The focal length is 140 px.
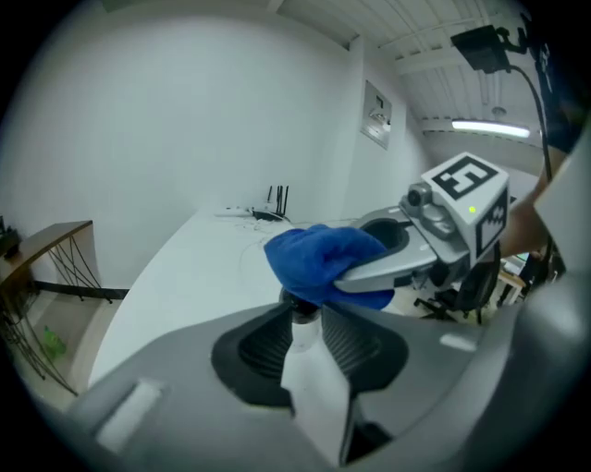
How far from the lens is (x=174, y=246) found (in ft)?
1.294

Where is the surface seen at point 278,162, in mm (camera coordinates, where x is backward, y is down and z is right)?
(-963, -554, -126)

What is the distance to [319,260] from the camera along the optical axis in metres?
0.095

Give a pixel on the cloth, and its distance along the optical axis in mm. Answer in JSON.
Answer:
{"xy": [317, 261], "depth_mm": 95}

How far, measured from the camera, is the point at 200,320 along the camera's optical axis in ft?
0.644

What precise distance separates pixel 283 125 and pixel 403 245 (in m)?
1.134

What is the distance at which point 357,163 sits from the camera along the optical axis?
1004 mm

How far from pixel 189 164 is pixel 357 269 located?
106.3 centimetres

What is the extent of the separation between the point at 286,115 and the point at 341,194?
0.751 metres

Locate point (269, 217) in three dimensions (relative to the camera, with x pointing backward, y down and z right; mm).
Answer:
(-828, -112, -157)

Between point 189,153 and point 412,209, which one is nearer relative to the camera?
point 412,209

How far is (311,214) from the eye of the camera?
125.2 cm

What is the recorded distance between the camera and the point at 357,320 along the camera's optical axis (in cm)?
7.7

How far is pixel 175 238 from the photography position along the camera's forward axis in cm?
44.2

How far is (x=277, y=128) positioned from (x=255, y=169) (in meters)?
0.346

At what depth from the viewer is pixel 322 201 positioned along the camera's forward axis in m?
1.248

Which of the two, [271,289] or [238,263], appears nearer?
[271,289]
